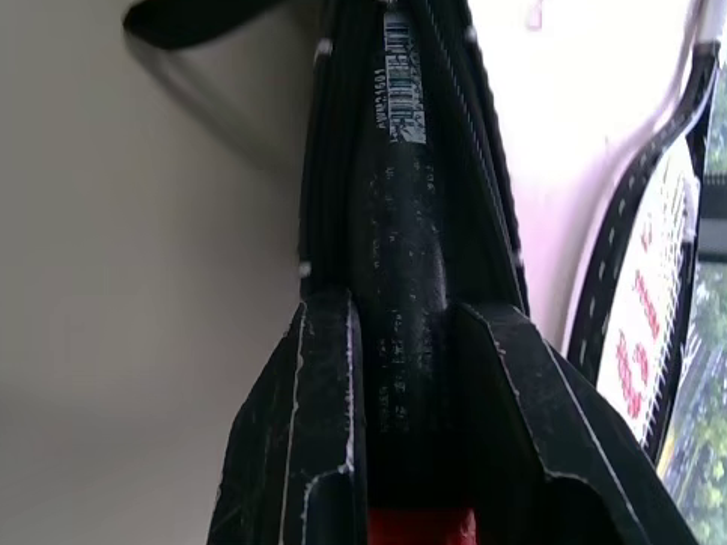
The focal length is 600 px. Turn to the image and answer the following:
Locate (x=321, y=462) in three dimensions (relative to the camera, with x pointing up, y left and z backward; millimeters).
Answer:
(-19, 4, -59)

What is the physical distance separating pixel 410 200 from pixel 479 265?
0.66 inches

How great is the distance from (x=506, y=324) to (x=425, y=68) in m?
0.049

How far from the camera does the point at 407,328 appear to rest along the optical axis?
3.45 inches

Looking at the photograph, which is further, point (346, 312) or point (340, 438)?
point (346, 312)

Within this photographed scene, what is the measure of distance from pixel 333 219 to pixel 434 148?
0.021 m

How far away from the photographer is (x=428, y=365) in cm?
8.6

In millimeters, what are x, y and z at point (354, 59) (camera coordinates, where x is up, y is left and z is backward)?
(38, 2, -103)

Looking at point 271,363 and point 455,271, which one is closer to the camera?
point 271,363

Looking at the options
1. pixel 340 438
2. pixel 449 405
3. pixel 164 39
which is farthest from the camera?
pixel 164 39

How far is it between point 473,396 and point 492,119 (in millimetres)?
53

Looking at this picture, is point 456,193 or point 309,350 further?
point 456,193

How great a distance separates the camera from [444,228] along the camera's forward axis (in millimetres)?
100

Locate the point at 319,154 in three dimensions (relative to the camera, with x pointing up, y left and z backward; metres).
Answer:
(0.021, 0.008, -0.104)

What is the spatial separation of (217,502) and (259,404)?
0.038 ft

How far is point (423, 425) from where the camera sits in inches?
3.26

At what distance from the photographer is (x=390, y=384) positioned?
85mm

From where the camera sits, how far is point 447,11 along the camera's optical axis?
4.15 inches

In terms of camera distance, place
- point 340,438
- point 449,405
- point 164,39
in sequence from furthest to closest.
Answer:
point 164,39, point 449,405, point 340,438

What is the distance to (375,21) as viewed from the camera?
103mm

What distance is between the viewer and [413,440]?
0.082 metres

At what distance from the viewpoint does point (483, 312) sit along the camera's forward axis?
3.43 inches
